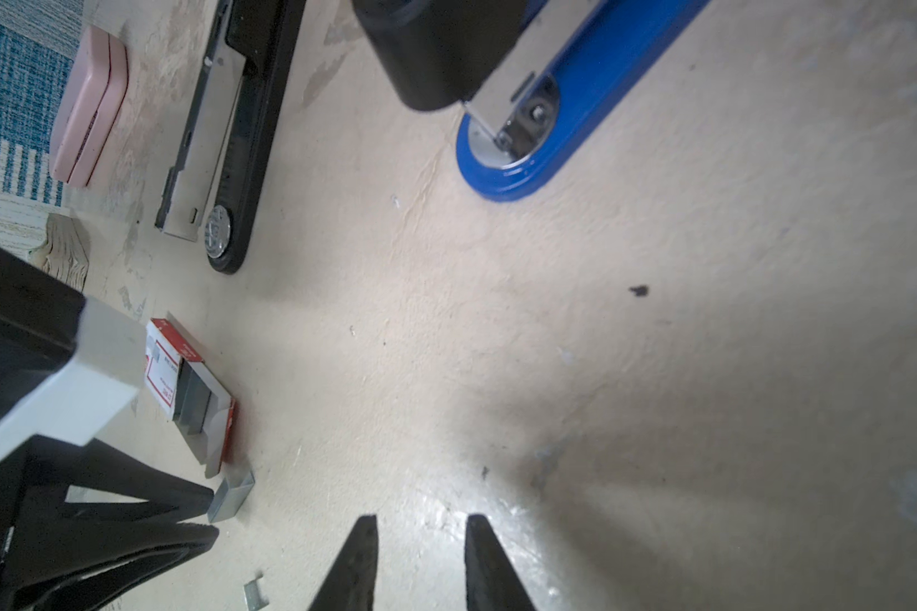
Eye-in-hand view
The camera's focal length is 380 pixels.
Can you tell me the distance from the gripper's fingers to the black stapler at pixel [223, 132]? 8.1 inches
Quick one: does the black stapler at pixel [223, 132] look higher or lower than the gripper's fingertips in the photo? higher
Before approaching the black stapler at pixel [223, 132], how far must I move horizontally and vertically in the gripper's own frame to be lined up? left: 4.0 inches, then up: 3.4 inches
